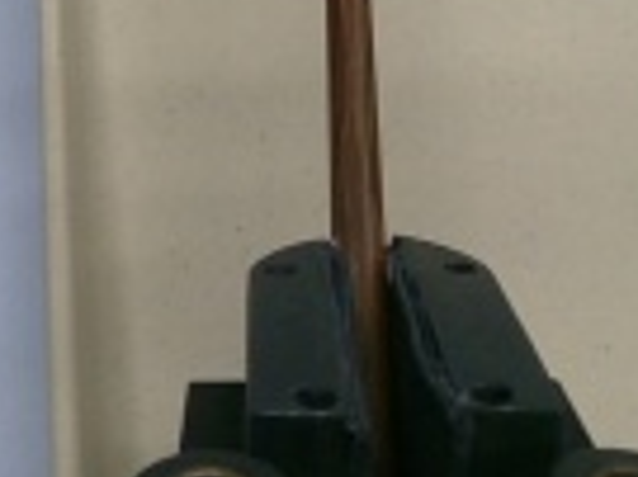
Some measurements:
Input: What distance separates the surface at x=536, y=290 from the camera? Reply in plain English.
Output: The photo places the surface at x=536, y=290 at a depth of 0.144 m.
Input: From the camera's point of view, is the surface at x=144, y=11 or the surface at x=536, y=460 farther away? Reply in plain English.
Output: Seen from the camera, of the surface at x=536, y=460 and the surface at x=144, y=11 the further one is the surface at x=144, y=11.
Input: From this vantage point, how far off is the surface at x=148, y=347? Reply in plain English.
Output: The surface at x=148, y=347 has a depth from the camera of 0.130 m.
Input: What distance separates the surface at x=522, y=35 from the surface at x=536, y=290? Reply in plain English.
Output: The 3D distance between the surface at x=522, y=35 and the surface at x=536, y=290 comes to 0.051 m.
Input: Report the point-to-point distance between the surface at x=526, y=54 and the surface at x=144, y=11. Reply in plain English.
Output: The surface at x=526, y=54 and the surface at x=144, y=11 sit about 0.063 m from each other.
